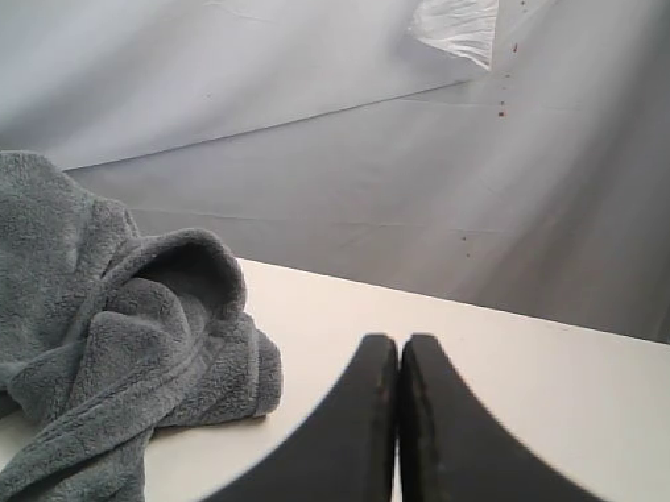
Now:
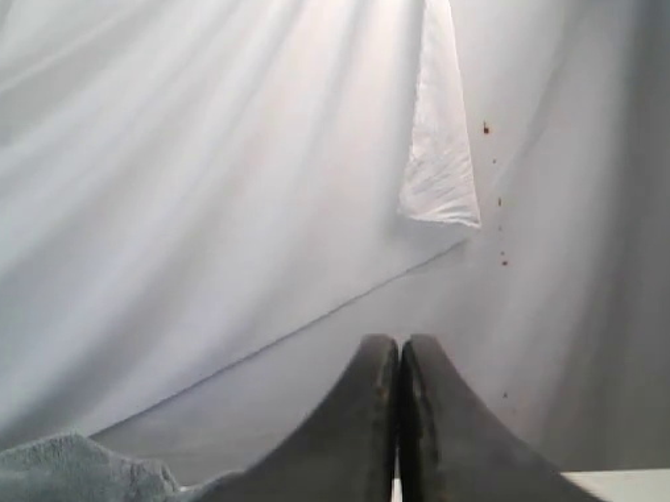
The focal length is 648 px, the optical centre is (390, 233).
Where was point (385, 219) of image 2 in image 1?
[394, 34]
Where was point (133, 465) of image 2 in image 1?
[96, 202]
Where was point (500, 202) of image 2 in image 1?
[516, 48]
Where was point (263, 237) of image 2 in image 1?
[261, 19]
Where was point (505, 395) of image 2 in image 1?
[464, 239]
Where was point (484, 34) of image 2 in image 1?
out of view
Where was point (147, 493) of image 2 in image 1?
[107, 230]
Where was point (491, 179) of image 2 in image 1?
[514, 21]
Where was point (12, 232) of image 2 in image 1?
out of view
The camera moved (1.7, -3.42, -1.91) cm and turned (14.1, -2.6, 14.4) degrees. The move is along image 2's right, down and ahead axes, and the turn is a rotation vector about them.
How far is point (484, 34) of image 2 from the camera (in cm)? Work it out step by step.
In image 1: out of view, so can't triangulate
Depth ≈ 118.3 cm
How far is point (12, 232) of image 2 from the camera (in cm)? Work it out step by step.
In image 1: out of view, so can't triangulate
Depth ≈ 120.7 cm
